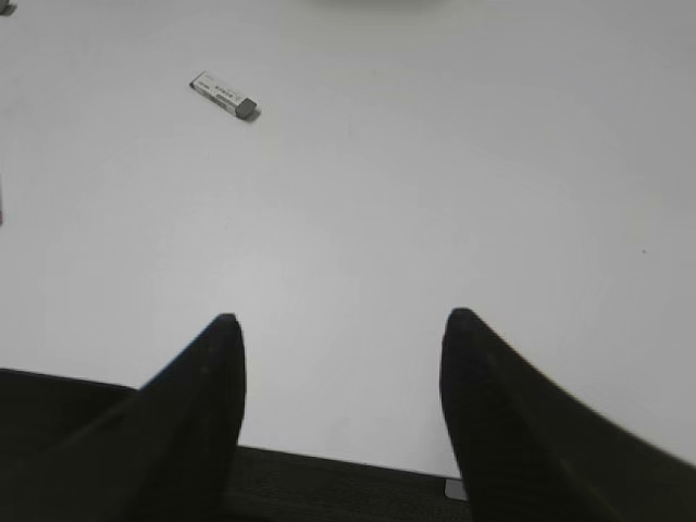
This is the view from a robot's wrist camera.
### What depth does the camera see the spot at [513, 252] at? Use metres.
0.361 metres

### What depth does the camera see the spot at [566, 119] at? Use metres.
0.408 metres

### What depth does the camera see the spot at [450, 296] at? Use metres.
0.349 metres

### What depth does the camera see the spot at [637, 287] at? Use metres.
0.348 metres

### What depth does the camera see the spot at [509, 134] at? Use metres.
0.403 metres

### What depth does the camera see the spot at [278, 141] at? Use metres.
0.408 metres

